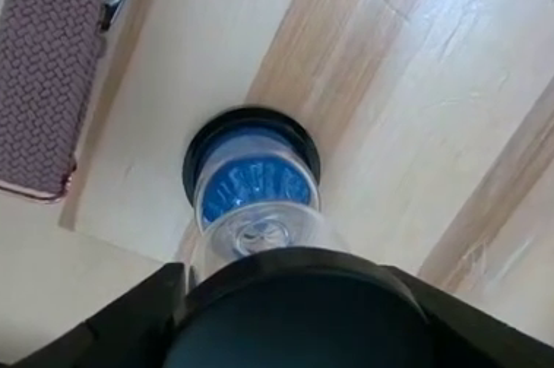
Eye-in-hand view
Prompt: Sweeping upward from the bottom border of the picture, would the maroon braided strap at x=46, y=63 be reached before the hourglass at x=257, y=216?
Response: No

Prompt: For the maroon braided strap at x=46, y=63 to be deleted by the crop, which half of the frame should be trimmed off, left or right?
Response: Left

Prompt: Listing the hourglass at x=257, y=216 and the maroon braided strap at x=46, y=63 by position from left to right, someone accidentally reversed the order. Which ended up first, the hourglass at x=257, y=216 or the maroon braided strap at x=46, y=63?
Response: The hourglass

